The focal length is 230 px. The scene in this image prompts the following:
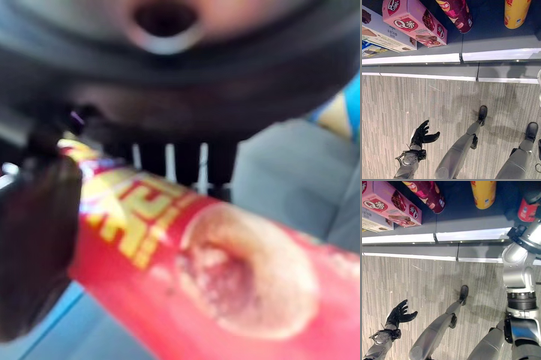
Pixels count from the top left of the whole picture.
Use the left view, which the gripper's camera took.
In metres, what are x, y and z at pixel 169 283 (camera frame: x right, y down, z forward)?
(-0.003, 0.030, 0.065)

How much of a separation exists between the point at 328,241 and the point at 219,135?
29.3 centimetres

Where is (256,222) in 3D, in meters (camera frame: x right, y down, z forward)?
(0.026, 0.014, 0.074)

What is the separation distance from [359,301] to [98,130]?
86 mm

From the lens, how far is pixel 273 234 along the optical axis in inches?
2.78

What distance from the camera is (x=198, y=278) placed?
64mm

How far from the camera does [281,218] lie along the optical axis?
12.21 inches

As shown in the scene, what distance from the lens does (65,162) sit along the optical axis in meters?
0.064

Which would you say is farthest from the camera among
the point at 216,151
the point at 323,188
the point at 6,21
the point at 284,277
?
the point at 323,188

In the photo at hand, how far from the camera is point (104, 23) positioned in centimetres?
4.2

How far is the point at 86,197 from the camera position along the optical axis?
8.4 cm

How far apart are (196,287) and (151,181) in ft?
0.143

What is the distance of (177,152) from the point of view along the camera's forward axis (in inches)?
4.26

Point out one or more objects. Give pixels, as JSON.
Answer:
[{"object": "red snack can", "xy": [244, 278]}]

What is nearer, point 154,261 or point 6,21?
point 6,21

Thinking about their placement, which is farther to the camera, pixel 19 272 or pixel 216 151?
pixel 216 151

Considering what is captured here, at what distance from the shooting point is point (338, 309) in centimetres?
5.4

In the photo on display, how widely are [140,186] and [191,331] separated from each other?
5.1cm
